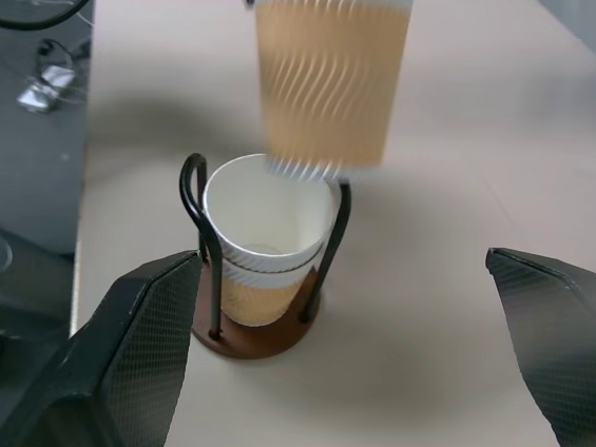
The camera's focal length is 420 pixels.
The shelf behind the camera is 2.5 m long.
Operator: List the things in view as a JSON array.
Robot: ["paper cups", "cup holder with black wire loops", "pale tabletop", "black gripper fingers", "cables"]
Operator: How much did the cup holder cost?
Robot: Can't tell from the photo.
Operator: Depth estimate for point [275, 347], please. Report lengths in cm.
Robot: Roughly 28.9 cm.
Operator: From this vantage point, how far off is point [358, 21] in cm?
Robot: Roughly 14.8 cm.
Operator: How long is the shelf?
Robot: 2.5 m
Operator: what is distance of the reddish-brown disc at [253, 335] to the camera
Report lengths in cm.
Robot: Roughly 29.1 cm.
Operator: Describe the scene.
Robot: A white and tan paper cup sits in a holder with a brown round base and black wire loops, on a pale tabletop. Another tan cup with a ridged surface is above it, and two dark gripper fingers reach in from the sides. Cables and a dark floor can be seen past the table's edge.
